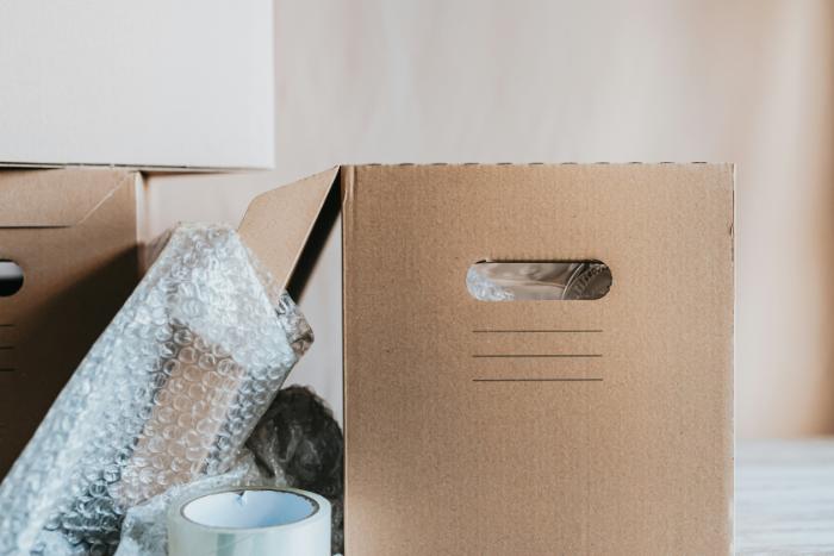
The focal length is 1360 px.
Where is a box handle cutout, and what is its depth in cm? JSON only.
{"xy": [539, 280], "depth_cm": 88.6}
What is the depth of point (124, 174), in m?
0.93
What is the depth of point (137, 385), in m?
0.83
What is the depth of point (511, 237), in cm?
83.8
